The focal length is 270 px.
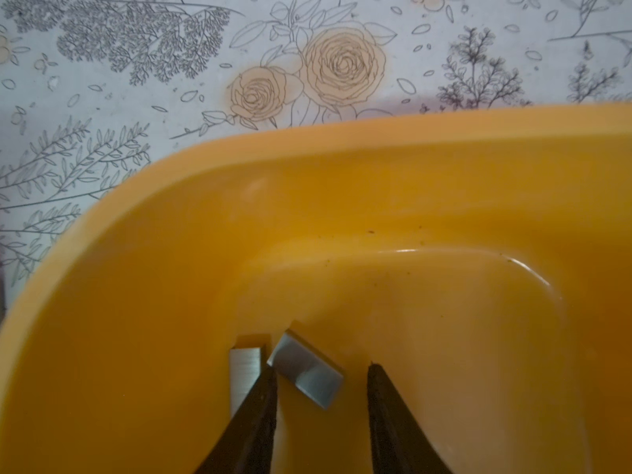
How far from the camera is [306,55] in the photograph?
124 millimetres

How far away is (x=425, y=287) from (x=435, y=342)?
1.9 centimetres

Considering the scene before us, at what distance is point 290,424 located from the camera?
0.331ft

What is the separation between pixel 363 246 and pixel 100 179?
0.125m

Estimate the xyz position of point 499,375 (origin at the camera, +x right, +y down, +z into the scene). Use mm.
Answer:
(67, 47, 96)

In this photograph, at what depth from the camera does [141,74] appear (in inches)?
5.17

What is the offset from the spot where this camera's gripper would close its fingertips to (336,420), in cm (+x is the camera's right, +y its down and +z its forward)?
(0.6, 1.5, 0.4)

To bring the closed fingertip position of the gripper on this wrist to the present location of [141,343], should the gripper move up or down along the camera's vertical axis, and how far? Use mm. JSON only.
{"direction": "up", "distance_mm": 22}

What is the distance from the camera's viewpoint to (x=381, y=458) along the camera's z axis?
0.079 m

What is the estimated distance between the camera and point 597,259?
8.0 centimetres

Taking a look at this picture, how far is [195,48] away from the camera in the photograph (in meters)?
0.130

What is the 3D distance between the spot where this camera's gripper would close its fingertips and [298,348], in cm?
1.3

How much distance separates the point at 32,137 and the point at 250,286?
134mm

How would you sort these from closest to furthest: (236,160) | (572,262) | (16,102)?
(236,160) → (572,262) → (16,102)

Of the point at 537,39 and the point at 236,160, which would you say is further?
the point at 537,39

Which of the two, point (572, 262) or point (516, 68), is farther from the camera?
point (516, 68)

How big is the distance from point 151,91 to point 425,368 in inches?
6.59

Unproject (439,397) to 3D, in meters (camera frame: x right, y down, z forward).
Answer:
(0.045, 0.055, 0.097)

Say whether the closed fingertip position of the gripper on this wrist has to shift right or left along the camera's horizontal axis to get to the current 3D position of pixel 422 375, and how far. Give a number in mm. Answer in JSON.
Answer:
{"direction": "right", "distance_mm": 38}

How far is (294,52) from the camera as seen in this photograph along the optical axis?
0.409 feet

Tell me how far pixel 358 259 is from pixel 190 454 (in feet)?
0.275

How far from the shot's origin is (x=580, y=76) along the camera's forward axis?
0.361ft

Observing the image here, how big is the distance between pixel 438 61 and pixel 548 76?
0.155 ft

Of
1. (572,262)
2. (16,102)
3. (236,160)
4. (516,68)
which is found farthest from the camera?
(16,102)

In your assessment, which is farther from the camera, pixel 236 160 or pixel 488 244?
pixel 488 244

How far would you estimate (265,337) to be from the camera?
104 mm

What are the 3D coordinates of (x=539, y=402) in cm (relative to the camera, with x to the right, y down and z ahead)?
(7.9, 5.5, 9.4)
